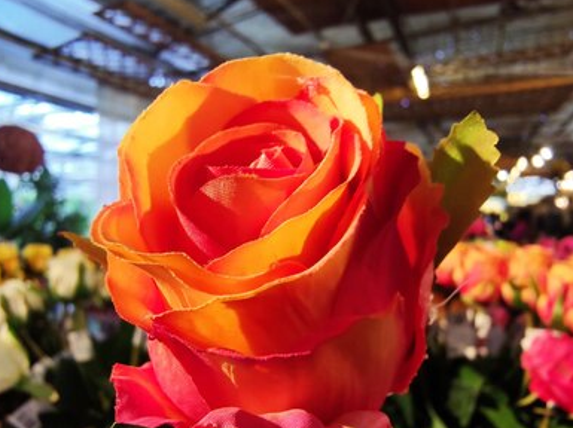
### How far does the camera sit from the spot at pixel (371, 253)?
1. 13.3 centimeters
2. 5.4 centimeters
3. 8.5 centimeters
1. 13.3 centimeters

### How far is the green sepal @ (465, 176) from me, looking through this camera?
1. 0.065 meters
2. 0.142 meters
2. 0.142 meters

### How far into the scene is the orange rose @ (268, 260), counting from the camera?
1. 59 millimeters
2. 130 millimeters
2. 130 millimeters

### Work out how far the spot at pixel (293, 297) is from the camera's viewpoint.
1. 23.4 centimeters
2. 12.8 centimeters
2. 12.8 centimeters

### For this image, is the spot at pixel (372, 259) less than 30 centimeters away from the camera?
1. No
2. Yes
2. Yes

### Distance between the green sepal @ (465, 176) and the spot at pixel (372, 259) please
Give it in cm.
3.0 centimeters

